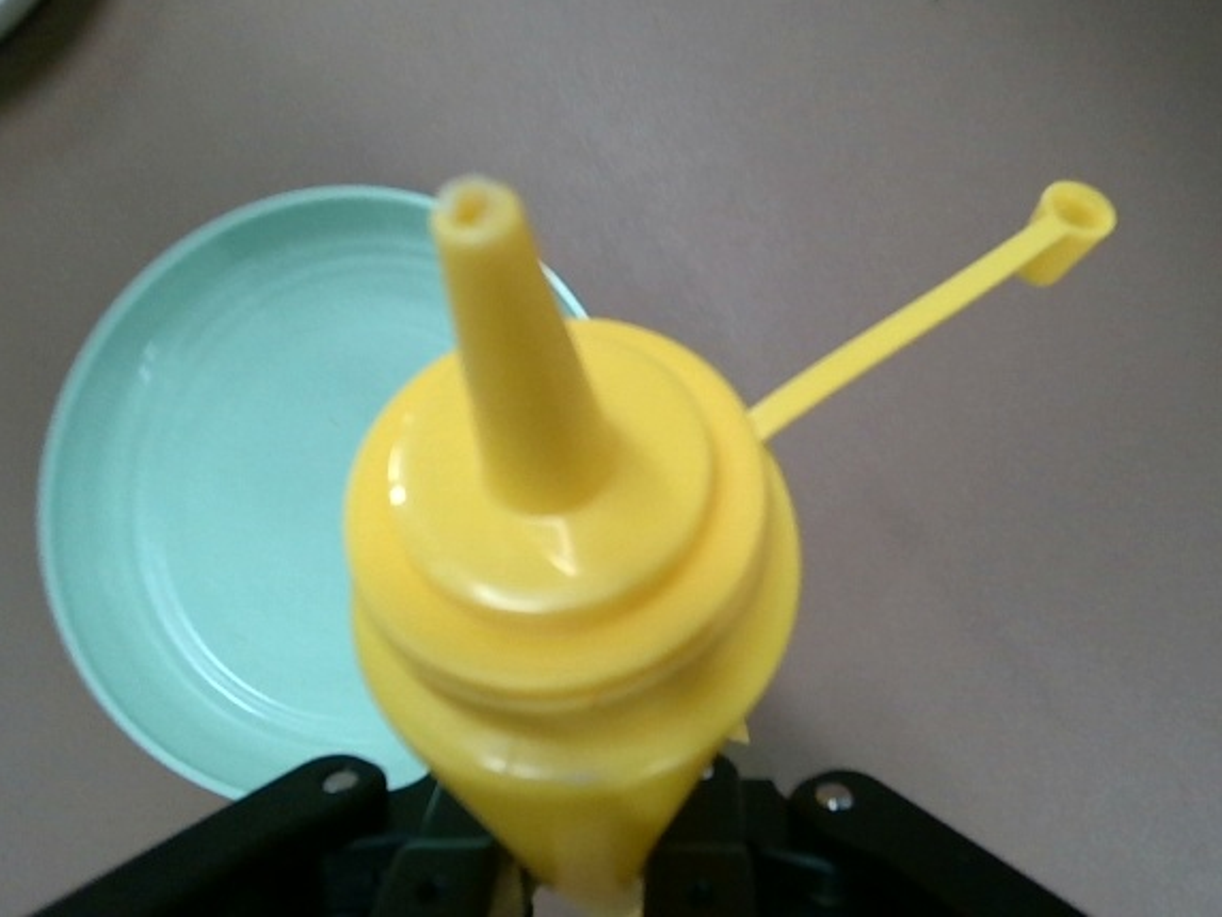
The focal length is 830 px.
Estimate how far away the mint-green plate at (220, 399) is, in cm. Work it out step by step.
Real span ≈ 19.0 cm
Edge pixels: (220, 791), (261, 204)
Span in pixels = √((261 - 220)² + (791 - 204)²) = 588 px
Depth = focal length · real span / span in pixels = 830 · 19.0 / 588 = 26.8 cm
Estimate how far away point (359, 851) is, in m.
0.103
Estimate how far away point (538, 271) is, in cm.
6.5
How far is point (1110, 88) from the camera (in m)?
0.286
